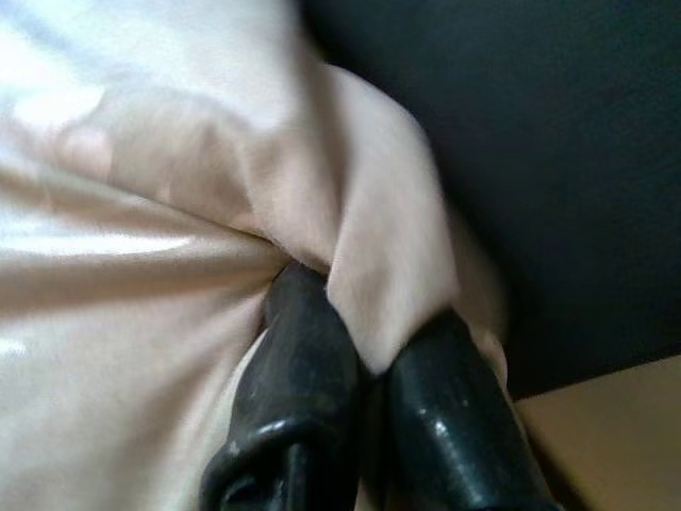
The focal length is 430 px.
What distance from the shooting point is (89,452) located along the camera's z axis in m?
0.076

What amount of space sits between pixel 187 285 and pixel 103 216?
0.024 meters

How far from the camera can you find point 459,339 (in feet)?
0.195

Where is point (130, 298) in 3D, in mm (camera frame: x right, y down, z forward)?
(-43, 10, 88)

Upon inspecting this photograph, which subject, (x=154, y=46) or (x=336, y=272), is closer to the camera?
(x=336, y=272)

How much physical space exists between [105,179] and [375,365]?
0.067 metres

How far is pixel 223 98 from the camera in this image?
77mm

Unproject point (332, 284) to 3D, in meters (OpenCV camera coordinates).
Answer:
(-0.001, 0.005, 0.062)

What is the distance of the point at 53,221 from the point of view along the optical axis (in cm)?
9.2

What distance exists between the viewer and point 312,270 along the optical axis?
0.237ft

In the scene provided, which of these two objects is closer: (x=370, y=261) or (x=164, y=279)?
(x=370, y=261)

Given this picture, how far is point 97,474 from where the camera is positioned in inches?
2.97

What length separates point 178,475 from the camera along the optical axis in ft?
0.250

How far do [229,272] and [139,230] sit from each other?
0.021 meters

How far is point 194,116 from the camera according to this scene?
0.251 ft

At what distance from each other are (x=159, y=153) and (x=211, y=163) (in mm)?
11

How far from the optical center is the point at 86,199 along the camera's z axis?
9.1cm

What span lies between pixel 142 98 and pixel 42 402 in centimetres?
6.1

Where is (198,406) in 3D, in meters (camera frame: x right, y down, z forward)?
(-0.027, 0.030, 0.080)

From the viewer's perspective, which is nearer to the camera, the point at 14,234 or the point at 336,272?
the point at 336,272
